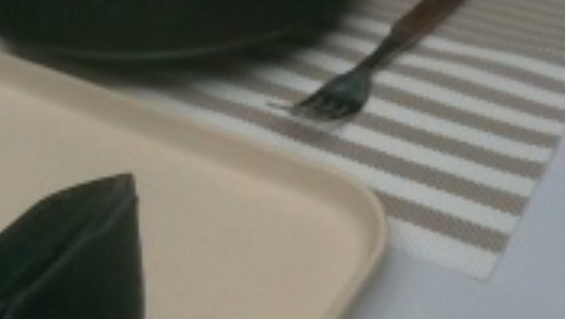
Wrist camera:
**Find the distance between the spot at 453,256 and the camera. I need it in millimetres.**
Roughly 236 mm from the viewpoint.

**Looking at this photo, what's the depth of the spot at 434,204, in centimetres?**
Roughly 25.7 cm.

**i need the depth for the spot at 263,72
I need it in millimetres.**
Roughly 337 mm.

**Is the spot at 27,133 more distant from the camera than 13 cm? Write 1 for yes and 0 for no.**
1

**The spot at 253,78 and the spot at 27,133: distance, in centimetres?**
My estimate is 10.0 cm.

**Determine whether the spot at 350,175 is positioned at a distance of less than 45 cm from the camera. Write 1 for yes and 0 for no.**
1

